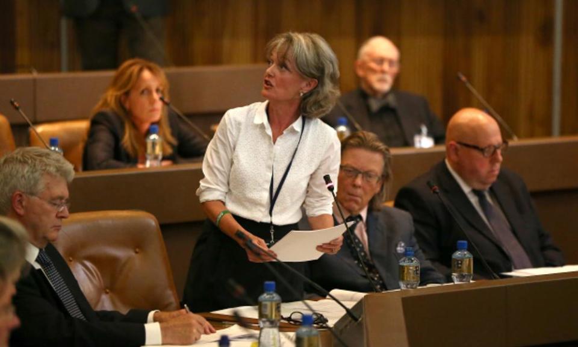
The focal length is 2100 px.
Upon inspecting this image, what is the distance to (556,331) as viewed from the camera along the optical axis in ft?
18.2

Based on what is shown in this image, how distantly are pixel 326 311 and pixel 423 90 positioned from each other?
9.99 m

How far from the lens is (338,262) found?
7.30m

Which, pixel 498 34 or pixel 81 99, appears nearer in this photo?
pixel 81 99

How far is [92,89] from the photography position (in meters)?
12.2

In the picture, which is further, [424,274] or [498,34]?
[498,34]

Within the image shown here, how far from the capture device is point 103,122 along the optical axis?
33.7ft

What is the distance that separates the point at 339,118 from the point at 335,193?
13.7 ft

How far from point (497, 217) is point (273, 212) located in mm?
2299

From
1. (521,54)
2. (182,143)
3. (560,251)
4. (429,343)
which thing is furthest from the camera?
(521,54)

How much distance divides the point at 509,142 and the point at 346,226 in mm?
4249

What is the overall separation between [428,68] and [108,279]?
9.58m

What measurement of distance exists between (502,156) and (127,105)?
1952 millimetres

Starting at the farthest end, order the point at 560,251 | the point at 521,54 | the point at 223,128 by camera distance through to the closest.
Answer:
the point at 521,54
the point at 560,251
the point at 223,128

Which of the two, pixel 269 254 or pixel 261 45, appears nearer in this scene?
pixel 269 254

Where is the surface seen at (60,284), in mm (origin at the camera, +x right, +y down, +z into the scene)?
(-608, 294, 5598)

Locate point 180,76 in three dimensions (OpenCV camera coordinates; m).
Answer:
(-0.66, -0.59, 12.77)

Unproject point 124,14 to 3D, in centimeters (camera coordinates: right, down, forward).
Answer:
(-109, -105, 1398)

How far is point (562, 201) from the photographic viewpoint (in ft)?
33.9

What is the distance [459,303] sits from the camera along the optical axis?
532 cm

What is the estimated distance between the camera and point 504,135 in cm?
1579

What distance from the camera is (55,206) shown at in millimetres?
5559

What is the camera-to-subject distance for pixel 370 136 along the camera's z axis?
25.6 ft
